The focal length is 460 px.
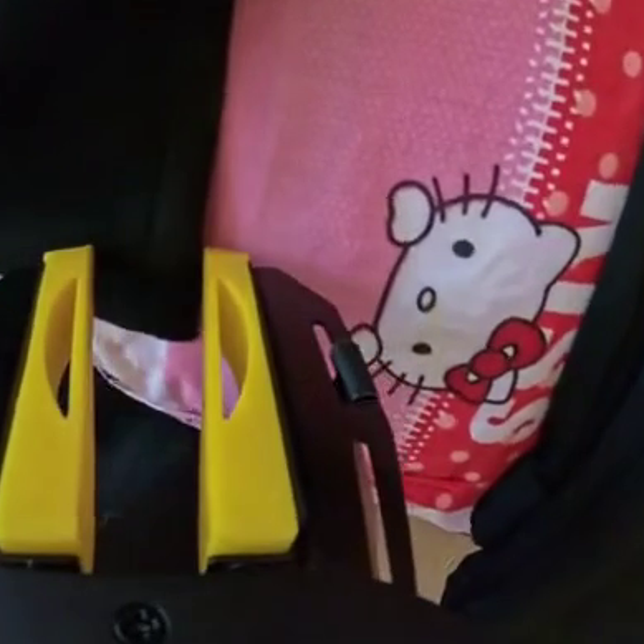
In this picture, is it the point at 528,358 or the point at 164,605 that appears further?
the point at 528,358

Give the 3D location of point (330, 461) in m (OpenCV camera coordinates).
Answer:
(0.002, 0.023, 0.079)

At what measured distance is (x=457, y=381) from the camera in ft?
0.543

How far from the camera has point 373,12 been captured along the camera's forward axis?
0.378 ft

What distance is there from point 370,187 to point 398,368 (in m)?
0.063

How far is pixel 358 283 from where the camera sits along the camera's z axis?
156 millimetres

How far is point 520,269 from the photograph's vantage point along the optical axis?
141 millimetres

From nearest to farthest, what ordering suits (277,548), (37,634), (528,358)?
(37,634) → (277,548) → (528,358)

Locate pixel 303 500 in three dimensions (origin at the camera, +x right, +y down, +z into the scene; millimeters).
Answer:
(-1, 28, 72)

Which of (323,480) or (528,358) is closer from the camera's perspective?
(323,480)

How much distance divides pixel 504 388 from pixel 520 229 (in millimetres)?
55

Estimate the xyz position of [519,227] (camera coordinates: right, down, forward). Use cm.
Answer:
(5.9, -2.5, 13.5)

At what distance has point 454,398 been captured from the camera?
0.555ft

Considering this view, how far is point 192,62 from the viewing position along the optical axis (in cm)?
12.1

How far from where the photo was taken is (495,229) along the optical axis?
0.137m

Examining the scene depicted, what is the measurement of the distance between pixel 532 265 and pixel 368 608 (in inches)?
4.42

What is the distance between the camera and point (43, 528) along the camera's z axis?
0.180ft

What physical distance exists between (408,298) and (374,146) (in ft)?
0.160

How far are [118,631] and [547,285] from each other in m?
0.140

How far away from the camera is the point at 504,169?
12.9cm

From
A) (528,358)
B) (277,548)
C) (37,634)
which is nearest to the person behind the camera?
(37,634)

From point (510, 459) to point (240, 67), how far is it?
0.567ft
